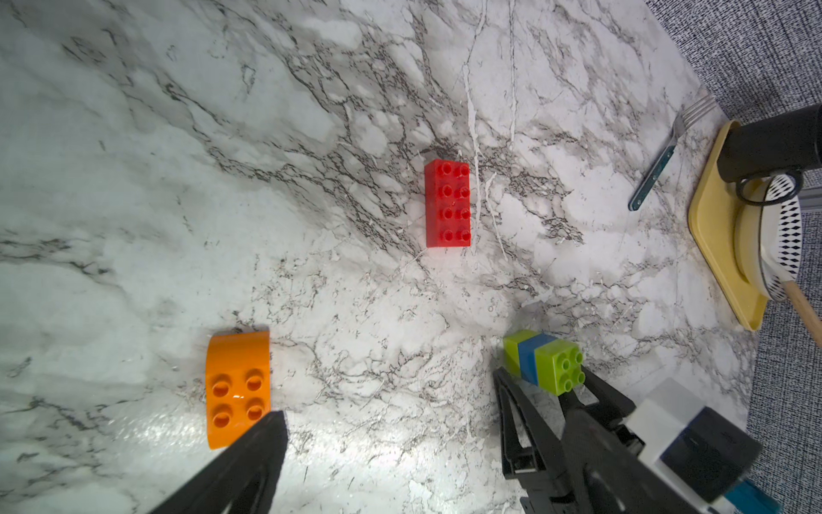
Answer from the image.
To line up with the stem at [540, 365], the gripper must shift right.
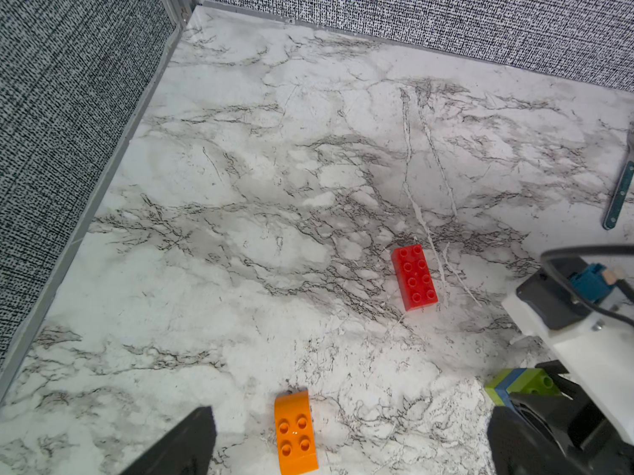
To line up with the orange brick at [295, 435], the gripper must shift left.
